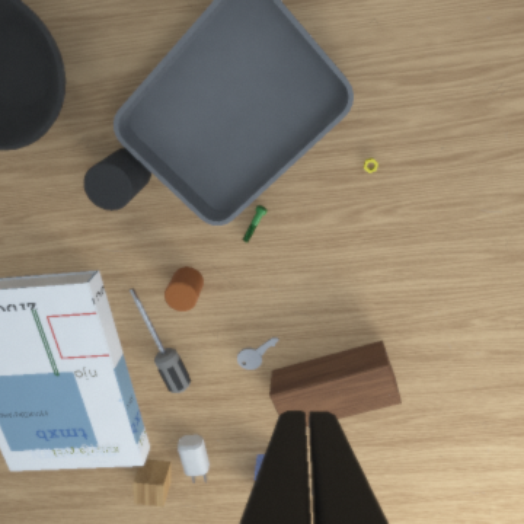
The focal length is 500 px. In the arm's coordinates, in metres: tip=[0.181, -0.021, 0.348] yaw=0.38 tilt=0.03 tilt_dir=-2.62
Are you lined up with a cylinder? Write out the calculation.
Cylinder: pixel (115, 181)
Going straight down, the gripper lands at: (307, 137)
Error right in the picture ≈ -0.131 m
Error up in the picture ≈ -0.021 m
Picture right, in the arm's axes = (cos(yaw), sin(yaw)) = (cos(0.38), sin(0.38)) = (0.929, 0.371)
Picture up, in the arm's axes = (-sin(yaw), cos(yaw)) = (-0.371, 0.929)
Move = error right × picture right + error up × picture up = -0.131 × (0.929, 0.371) + (-0.021) × (-0.371, 0.929) = (-0.114, -0.068) m
Target = tip + move = (0.181, -0.021) + (-0.114, -0.068) = (0.067, -0.089) m
Distance to move = √((-0.114)² + (-0.068)²) = 0.133 m
Lined up (within 0.02 m)? 0.133 ≥ 0.02, so no
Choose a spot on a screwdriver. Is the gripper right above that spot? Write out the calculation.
Screwdriver: pixel (166, 357)
Going straight down, the gripper lands at: (307, 137)
Error right in the picture ≈ -0.121 m
Error up in the picture ≈ -0.192 m
Picture right, in the arm's axes = (cos(yaw), sin(yaw)) = (cos(0.38), sin(0.38)) = (0.929, 0.371)
Picture up, in the arm's axes = (-sin(yaw), cos(yaw)) = (-0.371, 0.929)
Move = error right × picture right + error up × picture up = -0.121 × (0.929, 0.371) + (-0.192) × (-0.371, 0.929) = (-0.041, -0.223) m
Target = tip + move = (0.181, -0.021) + (-0.041, -0.223) = (0.140, -0.244) m
Distance to move = √((-0.041)² + (-0.223)²) = 0.227 m
Lined up (within 0.02 m)? 0.227 ≥ 0.02, so no
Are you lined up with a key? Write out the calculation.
Key: pixel (253, 354)
Going straight down, the gripper lands at: (307, 137)
Error right in the picture ≈ -0.044 m
Error up in the picture ≈ -0.197 m
Picture right, in the arm's axes = (cos(yaw), sin(yaw)) = (cos(0.38), sin(0.38)) = (0.929, 0.371)
Picture up, in the arm's axes = (-sin(yaw), cos(yaw)) = (-0.371, 0.929)
Move = error right × picture right + error up × picture up = -0.044 × (0.929, 0.371) + (-0.197) × (-0.371, 0.929) = (0.032, -0.199) m
Target = tip + move = (0.181, -0.021) + (0.032, -0.199) = (0.213, -0.220) m
Distance to move = √(0.032² + (-0.199)²) = 0.202 m
Lined up (within 0.02 m)? 0.202 ≥ 0.02, so no
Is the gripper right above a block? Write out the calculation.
Block: pixel (336, 383)
Going straight down, the gripper lands at: (307, 137)
Error right in the picture ≈ 0.030 m
Error up in the picture ≈ -0.199 m
Picture right, in the arm's axes = (cos(yaw), sin(yaw)) = (cos(0.38), sin(0.38)) = (0.929, 0.371)
Picture up, in the arm's axes = (-sin(yaw), cos(yaw)) = (-0.371, 0.929)
Move = error right × picture right + error up × picture up = 0.030 × (0.929, 0.371) + (-0.199) × (-0.371, 0.929) = (0.102, -0.174) m
Target = tip + move = (0.181, -0.021) + (0.102, -0.174) = (0.283, -0.195) m
Distance to move = √(0.102² + (-0.174)²) = 0.202 m
Lined up (within 0.02 m)? 0.202 ≥ 0.02, so no
